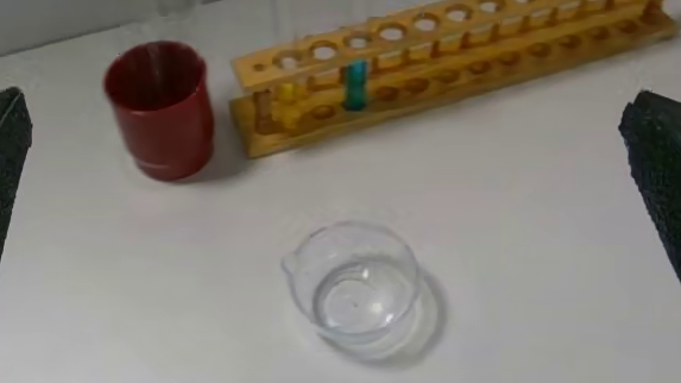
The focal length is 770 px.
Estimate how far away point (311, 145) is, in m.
0.636
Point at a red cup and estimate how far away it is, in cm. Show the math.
Pixel: (158, 73)
Edges: (142, 45), (191, 174)
Size in the image = sqrt((191 - 142)**2 + (174 - 45)**2) = 138 px
Actual size ~ 11.1 cm
Depth = focal length * actual size / size in the image = 770 * 11.1 / 138 = 61.9 cm
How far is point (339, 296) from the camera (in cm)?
54.2
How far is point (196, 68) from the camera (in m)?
0.610
